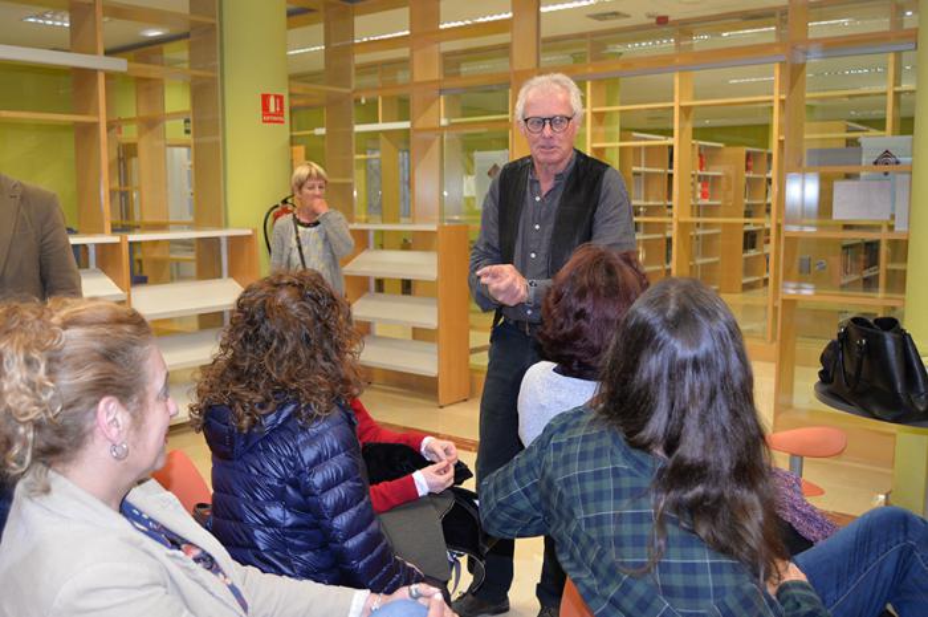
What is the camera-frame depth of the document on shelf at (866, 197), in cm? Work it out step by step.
Edge pixels: (831, 200), (893, 200)
Physical size across the line of sight ≈ 32.9 cm
Apparent size = 893 - 831 = 62 px
Focal length ≈ 820 px
Distance = focal length · physical size / apparent size = 820 · 32.9 / 62 = 435.1 cm
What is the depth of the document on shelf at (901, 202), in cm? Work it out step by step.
Edge pixels: (903, 173), (901, 231)
Physical size across the line of sight ≈ 30.1 cm
Apparent size = √((903 - 901)² + (231 - 173)²) = 58 px
Distance = focal length · physical size / apparent size = 820 · 30.1 / 58 = 425.6 cm
